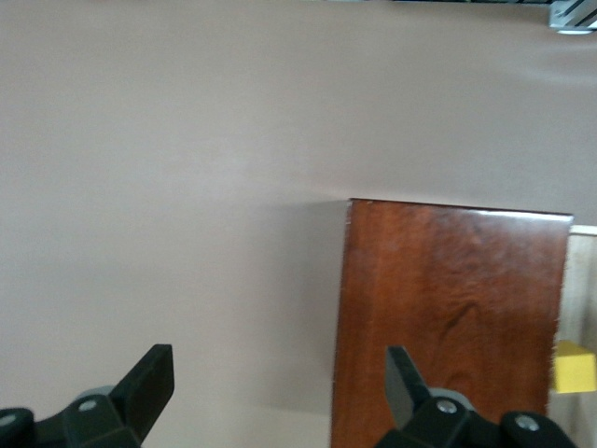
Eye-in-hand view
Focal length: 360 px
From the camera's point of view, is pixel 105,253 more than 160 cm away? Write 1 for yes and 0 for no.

0

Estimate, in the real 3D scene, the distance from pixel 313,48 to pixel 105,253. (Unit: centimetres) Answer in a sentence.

Pixel 313,48 and pixel 105,253 are 55.4 cm apart.

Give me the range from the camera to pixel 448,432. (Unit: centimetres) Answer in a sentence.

Pixel 448,432 has a depth from the camera of 9.3 cm.

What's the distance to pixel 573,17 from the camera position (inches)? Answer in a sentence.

In camera coordinates, pixel 573,17 has a depth of 22.3 in.

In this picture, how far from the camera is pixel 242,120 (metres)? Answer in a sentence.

Pixel 242,120 appears at a camera distance of 0.663 m.

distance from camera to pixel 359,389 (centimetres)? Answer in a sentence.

Relative to the camera, pixel 359,389 sits at a depth of 45.5 cm.

